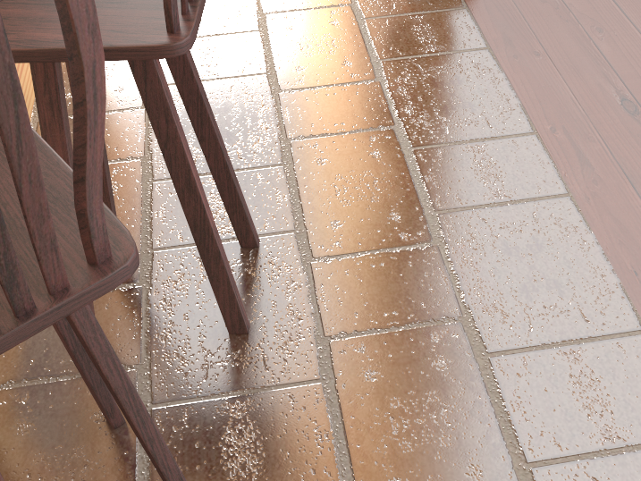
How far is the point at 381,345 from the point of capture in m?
1.98

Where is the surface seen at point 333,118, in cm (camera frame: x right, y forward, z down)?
(4, 264, -41)

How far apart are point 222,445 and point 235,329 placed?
32 cm

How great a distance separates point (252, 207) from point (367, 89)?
690 mm

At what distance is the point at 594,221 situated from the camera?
2251mm

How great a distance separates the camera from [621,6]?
10.1ft

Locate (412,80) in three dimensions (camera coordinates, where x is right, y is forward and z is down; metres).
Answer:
(0.32, 2.78, -0.57)

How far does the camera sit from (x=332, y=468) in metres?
1.75

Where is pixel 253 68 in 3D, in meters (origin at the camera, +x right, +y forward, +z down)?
(-0.24, 2.87, -0.62)

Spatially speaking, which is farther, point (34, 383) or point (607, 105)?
point (607, 105)

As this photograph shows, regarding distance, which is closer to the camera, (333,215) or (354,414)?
(354,414)

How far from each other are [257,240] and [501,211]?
714mm

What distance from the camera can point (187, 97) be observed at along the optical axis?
183 cm

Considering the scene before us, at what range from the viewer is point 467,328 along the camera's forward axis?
2005 mm

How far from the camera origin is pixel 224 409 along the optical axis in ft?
6.14

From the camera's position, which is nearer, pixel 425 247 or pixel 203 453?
pixel 203 453

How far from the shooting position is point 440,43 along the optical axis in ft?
9.65

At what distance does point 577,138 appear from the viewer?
8.26ft

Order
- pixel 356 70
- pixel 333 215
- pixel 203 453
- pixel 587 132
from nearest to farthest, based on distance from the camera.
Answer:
pixel 203 453
pixel 333 215
pixel 587 132
pixel 356 70

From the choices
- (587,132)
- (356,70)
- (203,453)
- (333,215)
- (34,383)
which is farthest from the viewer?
(356,70)

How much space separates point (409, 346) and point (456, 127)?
91 cm

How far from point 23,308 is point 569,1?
108 inches

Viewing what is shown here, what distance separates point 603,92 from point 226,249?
141cm
